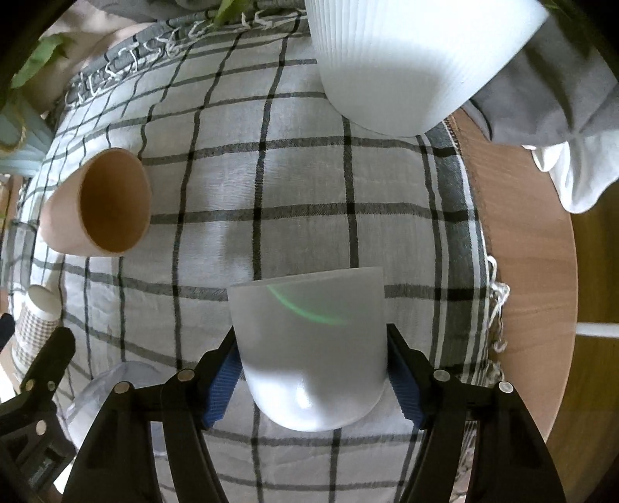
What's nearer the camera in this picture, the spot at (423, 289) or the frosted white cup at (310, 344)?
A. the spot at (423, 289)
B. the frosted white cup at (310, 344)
B

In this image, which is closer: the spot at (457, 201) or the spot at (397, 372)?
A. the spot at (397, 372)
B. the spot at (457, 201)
A

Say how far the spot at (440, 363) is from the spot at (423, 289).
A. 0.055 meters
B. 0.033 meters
A

